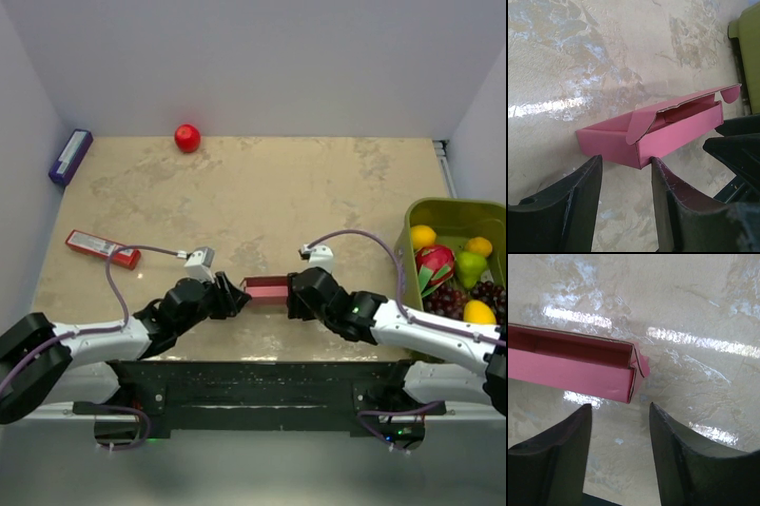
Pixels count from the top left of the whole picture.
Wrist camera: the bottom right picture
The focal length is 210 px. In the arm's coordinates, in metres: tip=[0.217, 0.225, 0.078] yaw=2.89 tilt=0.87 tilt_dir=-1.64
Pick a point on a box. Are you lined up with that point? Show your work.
Box: at (554, 367)
Where the gripper would land if it went straight down: (634, 398)
Error right in the image ≈ -0.041 m
Error up in the image ≈ 0.029 m
Image right, in the arm's axes = (cos(yaw), sin(yaw)) = (cos(2.89), sin(2.89)) = (-0.969, 0.249)
Image up, in the arm's axes = (-sin(yaw), cos(yaw)) = (-0.249, -0.969)
Move = error right × image right + error up × image up = -0.041 × (-0.969, 0.249) + 0.029 × (-0.249, -0.969) = (0.033, -0.038) m
Target = tip + move = (0.217, 0.225) + (0.033, -0.038) = (0.250, 0.187) m
Distance to move = √(0.033² + (-0.038)²) = 0.050 m
Lined up (within 0.02 m)? 0.050 ≥ 0.02, so no
